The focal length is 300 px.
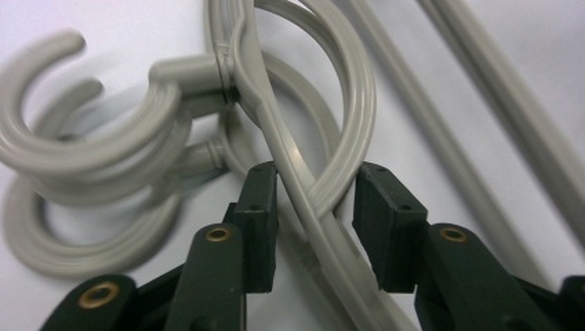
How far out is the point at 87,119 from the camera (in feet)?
0.449

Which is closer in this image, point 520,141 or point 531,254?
point 531,254

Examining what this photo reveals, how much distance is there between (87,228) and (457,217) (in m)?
0.162

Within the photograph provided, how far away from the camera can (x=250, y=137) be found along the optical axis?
0.442ft

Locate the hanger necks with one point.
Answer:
[313,200]

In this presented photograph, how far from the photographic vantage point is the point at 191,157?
0.362 ft

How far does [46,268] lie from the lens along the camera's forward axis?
10.8cm

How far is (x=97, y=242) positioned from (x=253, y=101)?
3.31 inches

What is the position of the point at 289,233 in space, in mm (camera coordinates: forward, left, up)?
(105, 1, -24)

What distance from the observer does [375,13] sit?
20.3 centimetres

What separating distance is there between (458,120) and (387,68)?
52 mm

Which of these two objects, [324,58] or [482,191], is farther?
[324,58]

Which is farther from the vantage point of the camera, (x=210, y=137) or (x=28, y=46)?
(x=28, y=46)

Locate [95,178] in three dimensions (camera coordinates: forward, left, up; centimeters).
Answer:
(8.8, 5.8, -0.4)

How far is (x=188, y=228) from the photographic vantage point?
120 millimetres

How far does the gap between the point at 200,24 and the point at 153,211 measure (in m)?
0.116

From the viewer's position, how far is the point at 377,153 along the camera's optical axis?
6.00 inches

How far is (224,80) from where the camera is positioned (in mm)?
98
